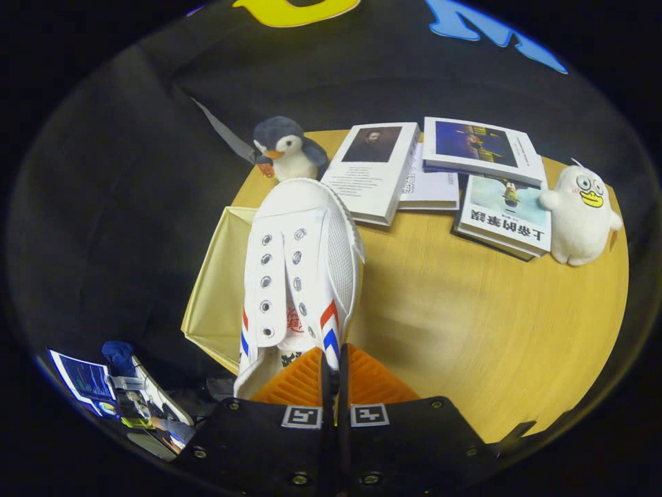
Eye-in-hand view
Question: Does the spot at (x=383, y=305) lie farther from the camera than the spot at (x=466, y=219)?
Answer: Yep

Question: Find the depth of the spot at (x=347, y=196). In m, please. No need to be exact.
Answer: 0.40 meters

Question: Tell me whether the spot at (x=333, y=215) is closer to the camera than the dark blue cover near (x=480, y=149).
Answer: Yep

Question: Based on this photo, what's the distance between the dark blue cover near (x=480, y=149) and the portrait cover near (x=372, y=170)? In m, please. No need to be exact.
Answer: 0.22 meters

